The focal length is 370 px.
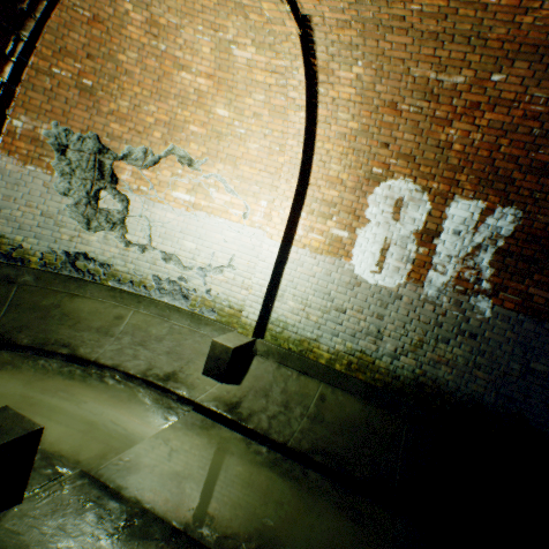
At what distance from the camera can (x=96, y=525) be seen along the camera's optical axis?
271 centimetres

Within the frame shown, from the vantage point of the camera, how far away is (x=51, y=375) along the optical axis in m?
4.65

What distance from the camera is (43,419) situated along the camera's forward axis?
3.86 m

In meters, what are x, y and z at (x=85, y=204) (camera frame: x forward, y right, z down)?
(6.18, -3.02, -1.15)

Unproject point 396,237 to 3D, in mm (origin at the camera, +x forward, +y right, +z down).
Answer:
(5223, 1786, -554)

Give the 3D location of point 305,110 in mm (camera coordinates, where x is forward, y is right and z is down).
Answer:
(4863, 427, -2235)

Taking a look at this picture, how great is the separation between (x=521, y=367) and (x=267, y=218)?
4191 millimetres

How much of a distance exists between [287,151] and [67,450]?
4.33 metres

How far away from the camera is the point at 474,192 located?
4633 millimetres

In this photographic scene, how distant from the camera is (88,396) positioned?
4.44 m

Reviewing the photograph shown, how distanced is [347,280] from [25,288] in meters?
4.89

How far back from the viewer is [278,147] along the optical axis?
5.59 metres

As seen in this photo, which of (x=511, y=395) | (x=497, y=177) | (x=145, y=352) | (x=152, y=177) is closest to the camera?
(x=497, y=177)

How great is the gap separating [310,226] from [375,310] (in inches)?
63.4

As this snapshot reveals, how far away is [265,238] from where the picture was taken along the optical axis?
18.9ft

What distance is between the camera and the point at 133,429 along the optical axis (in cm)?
407

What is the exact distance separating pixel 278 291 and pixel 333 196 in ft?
5.65

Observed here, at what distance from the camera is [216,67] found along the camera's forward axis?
5166mm

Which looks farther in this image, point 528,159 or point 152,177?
point 152,177

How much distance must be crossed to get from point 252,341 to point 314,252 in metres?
1.69

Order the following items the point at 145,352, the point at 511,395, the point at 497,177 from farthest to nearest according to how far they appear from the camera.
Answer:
the point at 145,352 → the point at 511,395 → the point at 497,177

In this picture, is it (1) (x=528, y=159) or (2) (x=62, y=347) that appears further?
(2) (x=62, y=347)

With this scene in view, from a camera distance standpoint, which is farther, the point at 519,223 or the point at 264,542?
the point at 519,223
